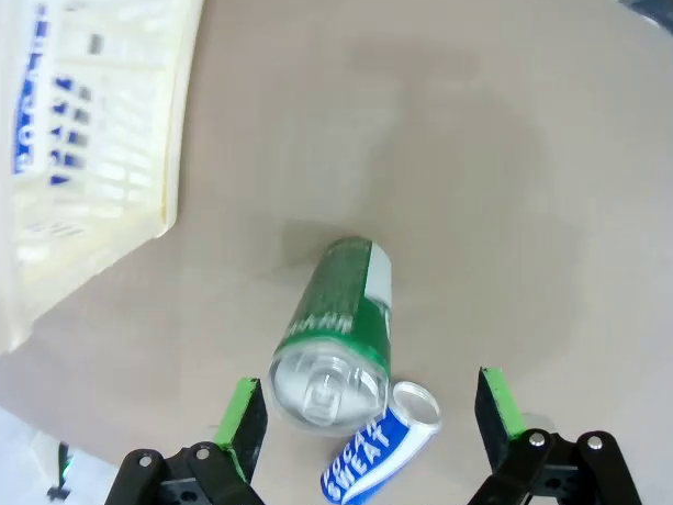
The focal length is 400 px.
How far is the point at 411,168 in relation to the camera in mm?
247

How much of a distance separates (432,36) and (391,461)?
297 mm

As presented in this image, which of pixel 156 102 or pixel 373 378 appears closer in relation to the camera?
pixel 373 378

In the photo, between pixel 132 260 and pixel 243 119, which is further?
pixel 132 260

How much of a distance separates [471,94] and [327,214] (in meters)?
0.122

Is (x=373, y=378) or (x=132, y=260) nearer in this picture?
(x=373, y=378)

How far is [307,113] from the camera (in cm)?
24.2

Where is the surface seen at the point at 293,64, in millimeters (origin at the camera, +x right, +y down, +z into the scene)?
(-26, -118, 230)

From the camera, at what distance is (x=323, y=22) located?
217 mm

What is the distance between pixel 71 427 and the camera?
418 millimetres

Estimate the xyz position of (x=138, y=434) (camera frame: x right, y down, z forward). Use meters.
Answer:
(-0.230, 0.210, 0.392)

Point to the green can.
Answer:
(336, 337)

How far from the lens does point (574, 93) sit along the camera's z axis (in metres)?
0.212

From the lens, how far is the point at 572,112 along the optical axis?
8.56 inches

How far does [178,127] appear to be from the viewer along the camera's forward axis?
25.3 cm

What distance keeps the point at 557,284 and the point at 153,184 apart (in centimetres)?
30.2

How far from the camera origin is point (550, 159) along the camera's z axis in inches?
9.13

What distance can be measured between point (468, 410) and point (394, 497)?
5.80 inches
